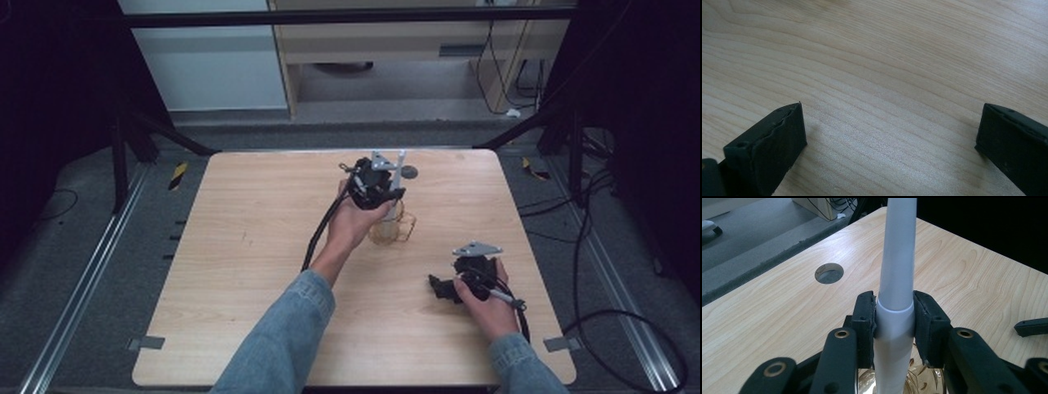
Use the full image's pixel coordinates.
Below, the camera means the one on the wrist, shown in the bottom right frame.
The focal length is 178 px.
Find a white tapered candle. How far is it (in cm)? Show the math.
Location: (897, 280)
Edge pixels: (878, 295), (912, 296)
Span in the image = sqrt((912 - 878)^2 + (296 - 295)^2) = 34 px
True span: about 1.7 cm
Distance from the camera = focal length * true span / span in the image = 178 * 1.7 / 34 = 8.9 cm
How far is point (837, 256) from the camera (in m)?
0.331
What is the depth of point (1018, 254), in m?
0.988
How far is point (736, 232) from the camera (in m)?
1.400
